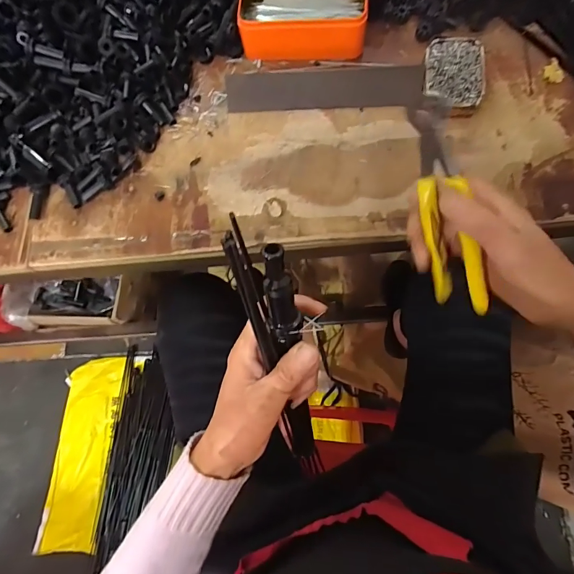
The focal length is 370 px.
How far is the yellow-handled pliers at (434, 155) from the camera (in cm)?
28.0
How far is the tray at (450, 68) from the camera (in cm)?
40.1
